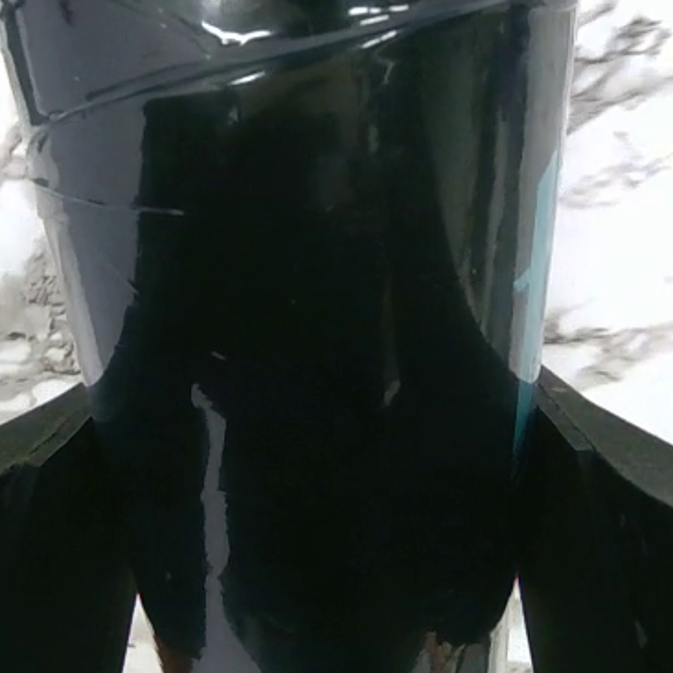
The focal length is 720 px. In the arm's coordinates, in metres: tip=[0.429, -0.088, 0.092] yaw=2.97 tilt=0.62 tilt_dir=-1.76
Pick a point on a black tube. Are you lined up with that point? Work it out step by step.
Black tube: at (289, 35)
Going straight down, the gripper lands at: (334, 360)
Error right in the picture ~ -0.001 m
Error up in the picture ~ 0.061 m
Picture right, in the arm's axes = (cos(yaw), sin(yaw)) = (cos(2.97), sin(2.97)) = (-0.985, 0.171)
Picture up, in the arm's axes = (-sin(yaw), cos(yaw)) = (-0.171, -0.985)
Move = error right * picture right + error up * picture up = -0.001 * (-0.985, 0.171) + 0.061 * (-0.171, -0.985) = (-0.009, -0.060) m
New position = tip + move = (0.429, -0.088) + (-0.009, -0.060) = (0.420, -0.148) m
Distance to move = sqrt((-0.009)**2 + (-0.060)**2) = 0.061 m
Lined up (within 0.02 m)? 0.061 >= 0.02, so no
